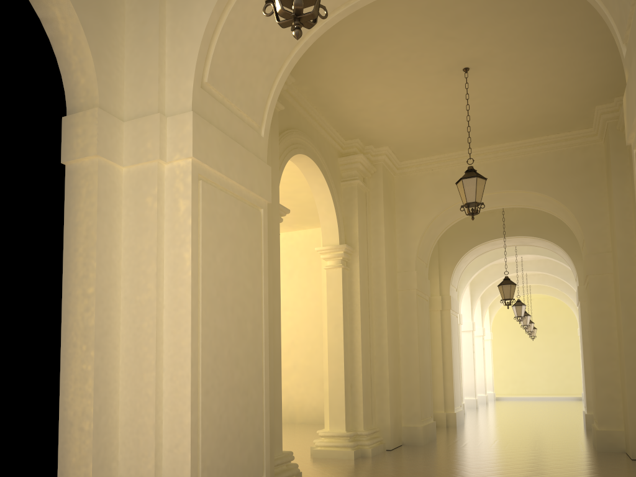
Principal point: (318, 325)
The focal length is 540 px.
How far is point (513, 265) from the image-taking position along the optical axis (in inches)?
975

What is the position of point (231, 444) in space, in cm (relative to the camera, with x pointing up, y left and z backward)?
(-114, 83, -522)

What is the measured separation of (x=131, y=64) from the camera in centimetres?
513

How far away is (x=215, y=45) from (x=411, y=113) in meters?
6.17

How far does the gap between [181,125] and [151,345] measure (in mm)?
1998

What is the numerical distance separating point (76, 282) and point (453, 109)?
816cm

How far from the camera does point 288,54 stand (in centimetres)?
597

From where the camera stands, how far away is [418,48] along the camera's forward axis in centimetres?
837

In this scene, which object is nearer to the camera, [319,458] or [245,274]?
[245,274]

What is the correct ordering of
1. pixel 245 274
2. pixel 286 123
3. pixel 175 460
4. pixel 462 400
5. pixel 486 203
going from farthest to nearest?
pixel 462 400 > pixel 486 203 > pixel 286 123 > pixel 245 274 > pixel 175 460

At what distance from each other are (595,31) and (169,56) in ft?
21.3

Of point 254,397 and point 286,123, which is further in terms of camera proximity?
point 286,123

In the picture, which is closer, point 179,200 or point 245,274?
point 179,200

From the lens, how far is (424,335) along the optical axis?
13.2 m

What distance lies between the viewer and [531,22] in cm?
780

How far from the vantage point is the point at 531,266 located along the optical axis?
2445 centimetres

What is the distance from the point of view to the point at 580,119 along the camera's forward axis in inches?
426

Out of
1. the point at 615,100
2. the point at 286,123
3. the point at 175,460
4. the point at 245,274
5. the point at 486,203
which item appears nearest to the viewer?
the point at 175,460

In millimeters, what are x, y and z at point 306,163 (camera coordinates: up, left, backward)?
(3032, 215, -10164)

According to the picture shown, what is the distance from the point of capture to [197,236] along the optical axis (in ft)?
16.1

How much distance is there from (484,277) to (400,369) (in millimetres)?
14273

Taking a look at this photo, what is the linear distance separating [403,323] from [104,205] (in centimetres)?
883

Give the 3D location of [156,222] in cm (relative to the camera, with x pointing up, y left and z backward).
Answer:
(92, 144, -486)
